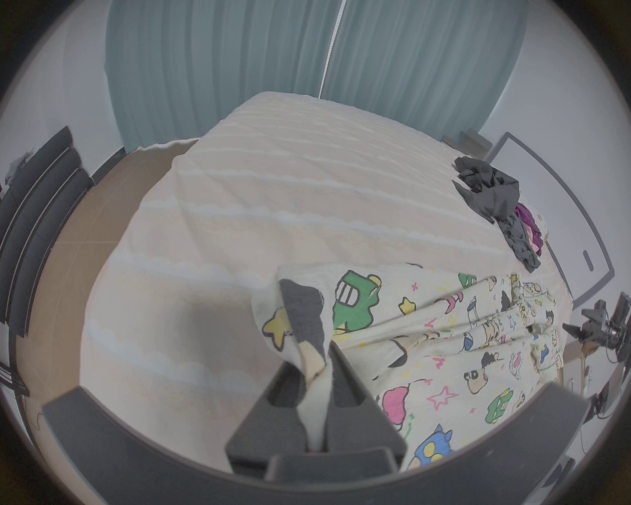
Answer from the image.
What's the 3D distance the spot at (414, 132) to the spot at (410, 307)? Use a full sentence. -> Between the spot at (414, 132) and the spot at (410, 307), the distance is 116.8 centimeters.
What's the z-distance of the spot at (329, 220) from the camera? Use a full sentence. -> From the viewpoint of this photo, the spot at (329, 220) is 18.9 centimeters away.
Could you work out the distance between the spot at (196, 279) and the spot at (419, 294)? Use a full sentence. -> The spot at (196, 279) and the spot at (419, 294) are 19.8 centimeters apart.
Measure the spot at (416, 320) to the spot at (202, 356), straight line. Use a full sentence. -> In the real scene, the spot at (416, 320) and the spot at (202, 356) are separated by 16.8 centimeters, point to point.
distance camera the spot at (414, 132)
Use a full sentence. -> The spot at (414, 132) has a depth from the camera of 81.5 centimeters.
